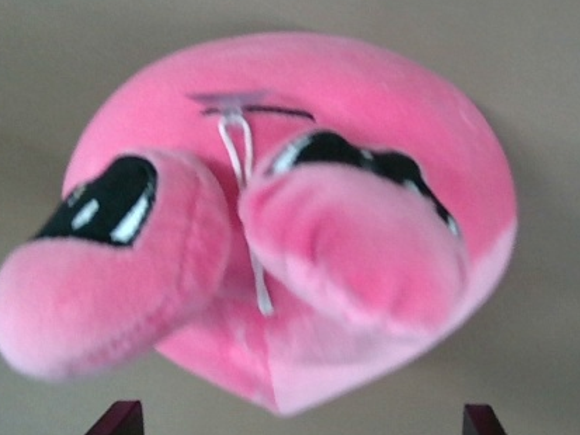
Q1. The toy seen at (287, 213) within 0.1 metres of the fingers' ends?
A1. yes

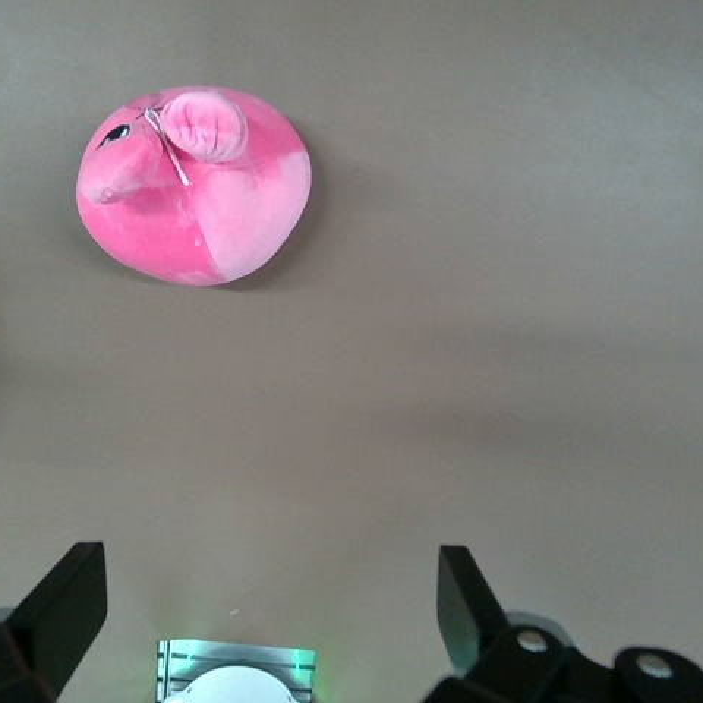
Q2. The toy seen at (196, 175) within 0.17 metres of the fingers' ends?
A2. no

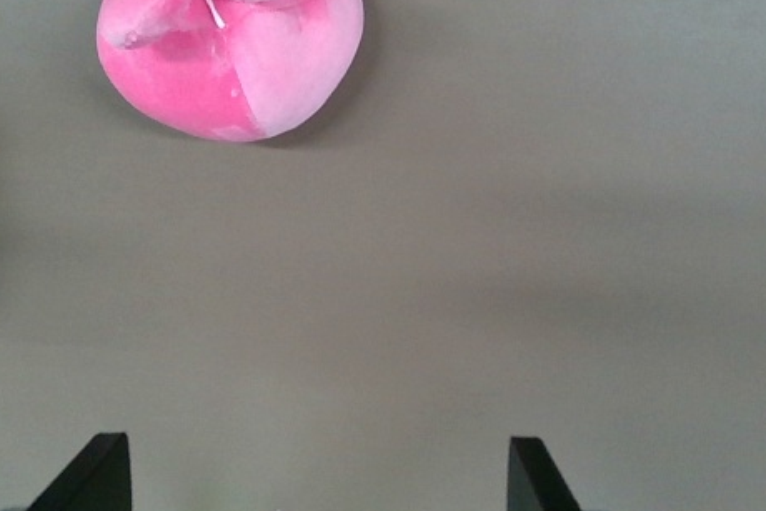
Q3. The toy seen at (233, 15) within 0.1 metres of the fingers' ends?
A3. no

